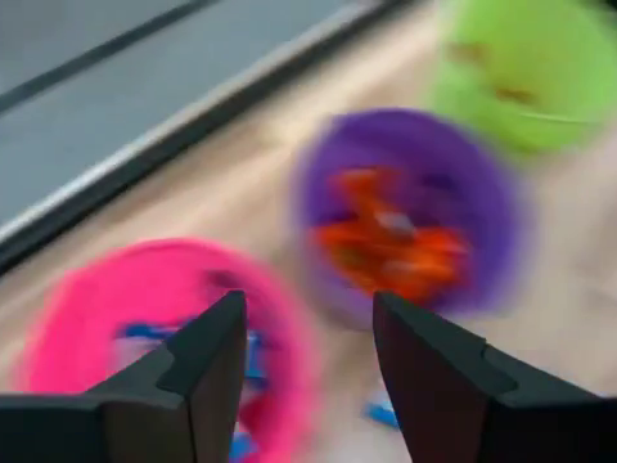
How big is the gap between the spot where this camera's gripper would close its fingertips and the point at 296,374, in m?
0.126

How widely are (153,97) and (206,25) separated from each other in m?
0.407

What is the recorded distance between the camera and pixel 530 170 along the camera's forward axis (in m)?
0.424

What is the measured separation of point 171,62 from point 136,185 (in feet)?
4.425

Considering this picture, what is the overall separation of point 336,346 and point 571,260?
228 millimetres

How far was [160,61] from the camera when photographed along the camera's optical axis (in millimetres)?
1518

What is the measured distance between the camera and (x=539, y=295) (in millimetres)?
369

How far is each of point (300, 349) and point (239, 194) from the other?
19.2 centimetres

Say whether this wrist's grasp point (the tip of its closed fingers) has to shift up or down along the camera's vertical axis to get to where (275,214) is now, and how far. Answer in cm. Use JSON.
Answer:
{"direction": "up", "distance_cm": 3.5}

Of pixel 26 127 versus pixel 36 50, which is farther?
pixel 36 50

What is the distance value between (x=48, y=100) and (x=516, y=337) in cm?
160.1

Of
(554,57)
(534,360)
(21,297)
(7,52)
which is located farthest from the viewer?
(7,52)

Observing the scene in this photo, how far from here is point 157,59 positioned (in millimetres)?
1517

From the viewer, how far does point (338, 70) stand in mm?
450

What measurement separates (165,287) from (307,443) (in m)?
0.152

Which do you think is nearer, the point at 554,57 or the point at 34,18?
the point at 554,57

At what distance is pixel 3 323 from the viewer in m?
0.303

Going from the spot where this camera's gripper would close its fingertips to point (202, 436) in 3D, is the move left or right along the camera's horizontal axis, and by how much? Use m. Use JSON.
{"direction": "left", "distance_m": 0.017}

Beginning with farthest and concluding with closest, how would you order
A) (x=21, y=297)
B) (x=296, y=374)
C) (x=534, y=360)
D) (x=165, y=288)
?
(x=534, y=360), (x=21, y=297), (x=165, y=288), (x=296, y=374)

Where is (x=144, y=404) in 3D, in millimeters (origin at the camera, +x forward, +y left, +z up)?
(43, 18, -19)

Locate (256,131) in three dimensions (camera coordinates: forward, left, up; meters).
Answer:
(0.405, 0.052, 0.097)

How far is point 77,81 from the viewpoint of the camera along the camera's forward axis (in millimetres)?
1440

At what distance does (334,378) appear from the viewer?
31.9cm

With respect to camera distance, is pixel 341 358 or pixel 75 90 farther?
pixel 75 90

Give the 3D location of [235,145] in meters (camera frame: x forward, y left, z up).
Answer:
(0.396, 0.070, 0.082)

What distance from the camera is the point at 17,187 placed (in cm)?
124.0

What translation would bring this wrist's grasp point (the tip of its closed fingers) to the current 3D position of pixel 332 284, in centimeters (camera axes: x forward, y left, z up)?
(12.7, -1.2, -1.0)
